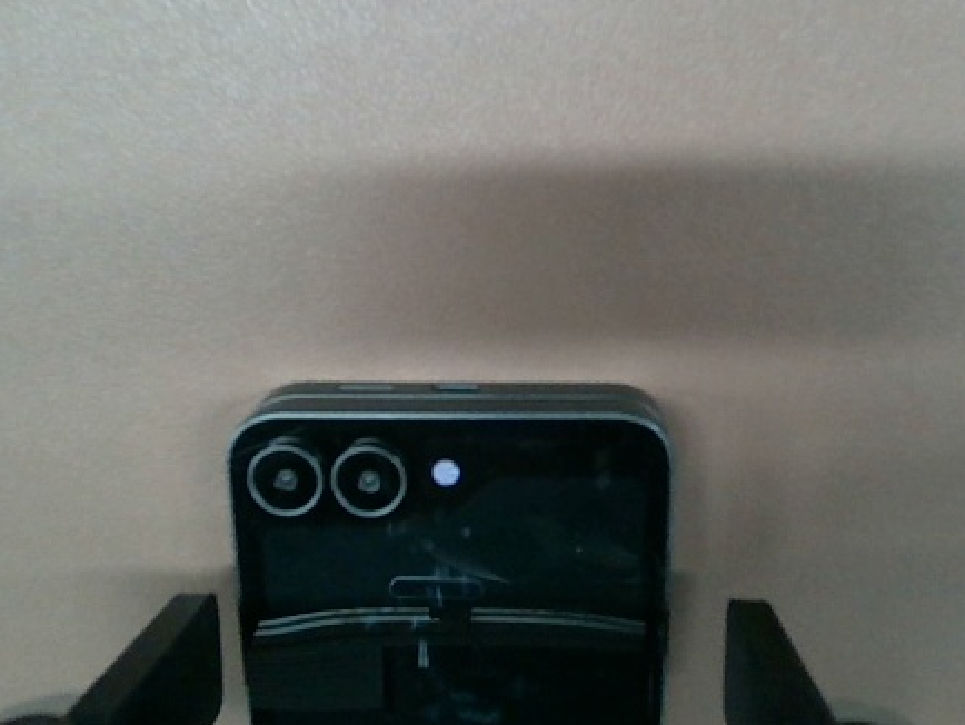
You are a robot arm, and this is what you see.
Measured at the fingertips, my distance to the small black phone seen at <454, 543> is 3.2 centimetres.
